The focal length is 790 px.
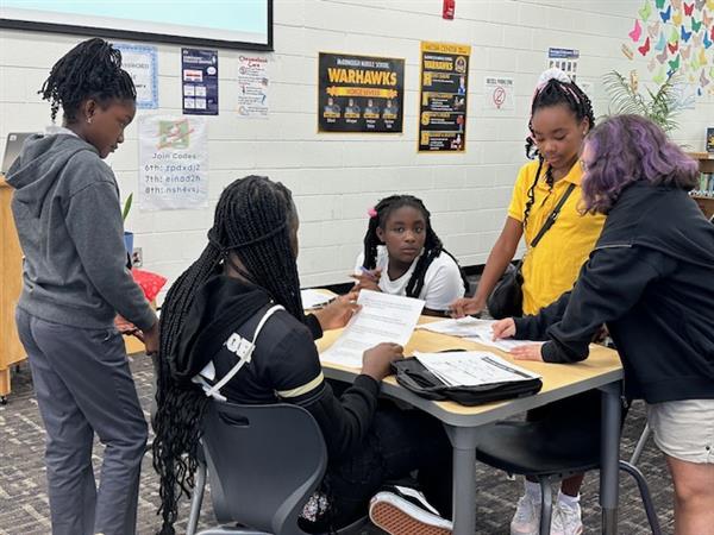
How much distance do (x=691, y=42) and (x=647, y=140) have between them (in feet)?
21.7

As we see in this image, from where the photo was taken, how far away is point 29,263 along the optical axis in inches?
81.0

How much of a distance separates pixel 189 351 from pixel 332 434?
0.34 metres

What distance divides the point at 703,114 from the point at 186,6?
18.6 ft

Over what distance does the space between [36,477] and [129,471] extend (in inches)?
39.0

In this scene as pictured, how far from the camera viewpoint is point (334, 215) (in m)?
5.44

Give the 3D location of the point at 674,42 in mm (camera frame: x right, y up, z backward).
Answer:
(3027, 2153, -7562)

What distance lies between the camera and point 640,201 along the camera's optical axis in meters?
1.86

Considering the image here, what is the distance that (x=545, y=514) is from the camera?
2012 mm

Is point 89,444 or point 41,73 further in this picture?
point 41,73

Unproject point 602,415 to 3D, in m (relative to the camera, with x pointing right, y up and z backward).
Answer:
(0.64, -0.38, -2.05)

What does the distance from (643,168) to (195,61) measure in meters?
3.34

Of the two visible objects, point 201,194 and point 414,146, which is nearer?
point 201,194

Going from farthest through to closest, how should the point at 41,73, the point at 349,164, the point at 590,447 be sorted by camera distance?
the point at 349,164, the point at 41,73, the point at 590,447

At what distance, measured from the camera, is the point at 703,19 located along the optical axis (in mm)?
7773

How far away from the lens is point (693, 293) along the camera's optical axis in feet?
6.03

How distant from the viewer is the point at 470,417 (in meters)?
1.67

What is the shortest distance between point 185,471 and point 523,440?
3.04 ft

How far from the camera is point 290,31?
5.01 meters

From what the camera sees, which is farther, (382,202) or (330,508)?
(382,202)

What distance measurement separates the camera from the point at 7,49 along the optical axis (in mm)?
3975

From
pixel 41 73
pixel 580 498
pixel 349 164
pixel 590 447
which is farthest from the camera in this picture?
pixel 349 164

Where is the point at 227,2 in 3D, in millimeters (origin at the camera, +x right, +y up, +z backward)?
(-758, 1555, -4652)
